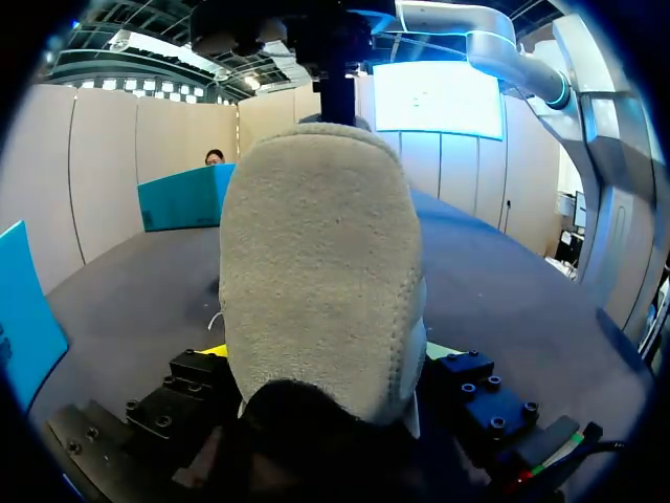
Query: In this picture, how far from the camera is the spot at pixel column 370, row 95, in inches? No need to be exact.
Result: 70 in.
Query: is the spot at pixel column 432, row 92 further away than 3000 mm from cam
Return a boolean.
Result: False
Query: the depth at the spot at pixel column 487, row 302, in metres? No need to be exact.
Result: 0.18 m.
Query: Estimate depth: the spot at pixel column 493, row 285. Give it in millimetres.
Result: 205 mm.
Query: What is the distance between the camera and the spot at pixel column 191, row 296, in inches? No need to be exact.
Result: 8 in.
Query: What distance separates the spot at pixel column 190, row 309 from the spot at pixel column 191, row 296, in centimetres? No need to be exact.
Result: 3 cm.
